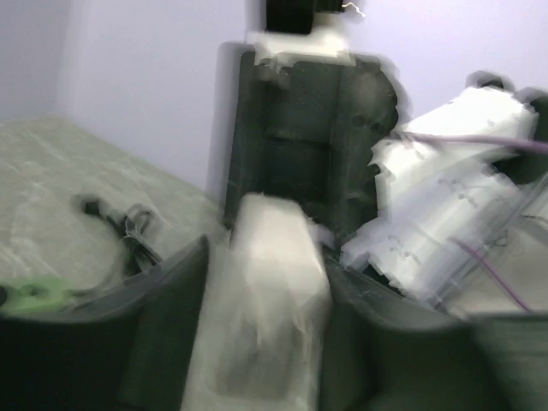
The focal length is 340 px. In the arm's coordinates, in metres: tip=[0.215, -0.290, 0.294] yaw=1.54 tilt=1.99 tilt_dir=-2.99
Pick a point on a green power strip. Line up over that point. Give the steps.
Green power strip: pixel (43, 294)
Where the gripper would land: below the image
Offset right in the image ≈ -0.163 m
Offset up in the image ≈ 0.155 m
Image right, in the arm's axes = (cos(yaw), sin(yaw)) = (cos(1.54), sin(1.54)) = (0.031, 1.000)
Image up, in the arm's axes = (-sin(yaw), cos(yaw)) = (-1.000, 0.031)
Move = offset right * image right + offset up * image up = -0.163 * (0.031, 1.000) + 0.155 * (-1.000, 0.031) = (-0.160, -0.158) m
Goal = tip + move = (0.215, -0.290) + (-0.160, -0.158) = (0.055, -0.448) m
Length of the move = sqrt((-0.160)^2 + (-0.158)^2) = 0.225 m
Already lined up (within 0.02 m)? 0.225 >= 0.02, so no
